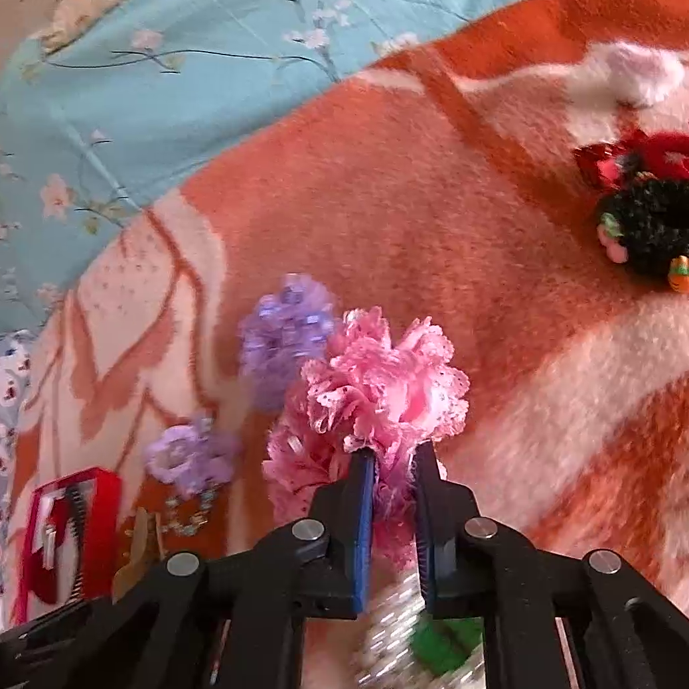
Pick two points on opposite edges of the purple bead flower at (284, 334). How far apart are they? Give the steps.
Real span ≈ 6.8 cm
Edges: (251, 379), (322, 285)
Span in pixels = √((322 − 251)² + (379 − 285)²) = 118 px
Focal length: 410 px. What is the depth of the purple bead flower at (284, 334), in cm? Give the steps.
Distance = focal length × real span ÷ span in pixels = 410 × 6.8 ÷ 118 = 23.6 cm
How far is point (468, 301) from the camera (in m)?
0.193
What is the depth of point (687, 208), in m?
0.132
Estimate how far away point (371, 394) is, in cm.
12.3
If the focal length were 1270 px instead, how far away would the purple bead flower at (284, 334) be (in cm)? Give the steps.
Distance = focal length × real span ÷ span in pixels = 1270 × 6.8 ÷ 118 = 73.2 cm
